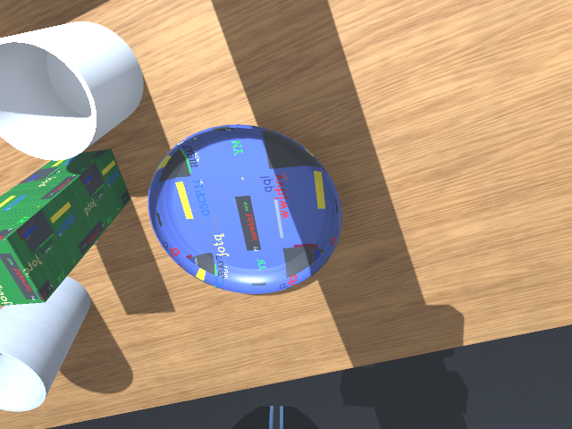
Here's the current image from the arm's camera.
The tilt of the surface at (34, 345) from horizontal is 83 deg.
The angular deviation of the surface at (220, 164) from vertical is 90 deg.
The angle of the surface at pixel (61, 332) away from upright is 7 deg.
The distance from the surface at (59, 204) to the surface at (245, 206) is 0.150 m.
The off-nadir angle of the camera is 31 deg.
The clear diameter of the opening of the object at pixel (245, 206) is 0.168 m.
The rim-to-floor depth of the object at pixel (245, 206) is 0.019 m.
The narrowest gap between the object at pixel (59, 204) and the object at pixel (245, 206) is 0.025 m.
